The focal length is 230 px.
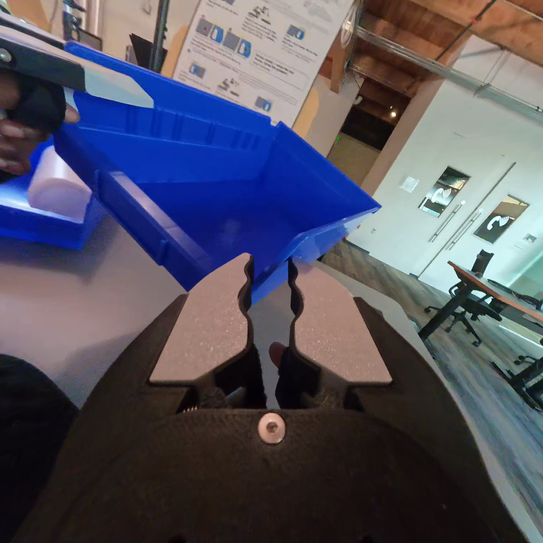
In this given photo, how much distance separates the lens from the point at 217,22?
1.547 ft

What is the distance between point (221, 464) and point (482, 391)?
9.086ft

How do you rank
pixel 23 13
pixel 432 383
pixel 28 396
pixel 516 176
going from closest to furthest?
pixel 432 383, pixel 28 396, pixel 23 13, pixel 516 176

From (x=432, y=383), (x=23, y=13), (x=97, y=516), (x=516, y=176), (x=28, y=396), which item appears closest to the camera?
(x=97, y=516)

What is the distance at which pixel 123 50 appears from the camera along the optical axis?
418.2 cm

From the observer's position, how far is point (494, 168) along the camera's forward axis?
374.1cm

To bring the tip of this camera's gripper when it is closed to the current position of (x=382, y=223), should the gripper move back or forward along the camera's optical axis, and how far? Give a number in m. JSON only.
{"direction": "forward", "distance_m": 4.301}

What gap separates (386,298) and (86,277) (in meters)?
0.720

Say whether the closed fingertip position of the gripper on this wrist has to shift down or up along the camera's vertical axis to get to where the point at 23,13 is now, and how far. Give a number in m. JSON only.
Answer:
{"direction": "up", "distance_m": 2.055}

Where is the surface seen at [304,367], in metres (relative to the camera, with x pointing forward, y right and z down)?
(0.069, 0.010, 0.029)

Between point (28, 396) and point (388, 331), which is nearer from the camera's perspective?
point (388, 331)

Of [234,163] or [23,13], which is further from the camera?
[23,13]

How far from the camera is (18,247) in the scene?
0.895ft

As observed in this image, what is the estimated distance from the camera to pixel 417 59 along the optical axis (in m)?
3.308

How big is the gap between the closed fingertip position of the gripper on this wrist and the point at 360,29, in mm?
4938

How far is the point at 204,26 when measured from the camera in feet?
1.554

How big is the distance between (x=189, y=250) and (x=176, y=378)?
88mm

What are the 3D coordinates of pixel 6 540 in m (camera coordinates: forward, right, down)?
(0.107, -0.124, 0.126)

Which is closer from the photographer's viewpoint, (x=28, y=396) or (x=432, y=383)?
(x=432, y=383)

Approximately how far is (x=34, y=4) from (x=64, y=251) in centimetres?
294.7

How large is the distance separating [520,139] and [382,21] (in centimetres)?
288.7

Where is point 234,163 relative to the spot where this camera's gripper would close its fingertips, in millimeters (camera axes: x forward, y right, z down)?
(184, -52, -148)

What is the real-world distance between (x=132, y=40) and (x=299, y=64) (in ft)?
5.848

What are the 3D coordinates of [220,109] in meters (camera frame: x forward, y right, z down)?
(0.264, -0.059, -0.188)

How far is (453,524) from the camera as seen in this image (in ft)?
0.126

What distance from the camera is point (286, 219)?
1.183 ft

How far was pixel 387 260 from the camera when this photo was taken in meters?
4.669
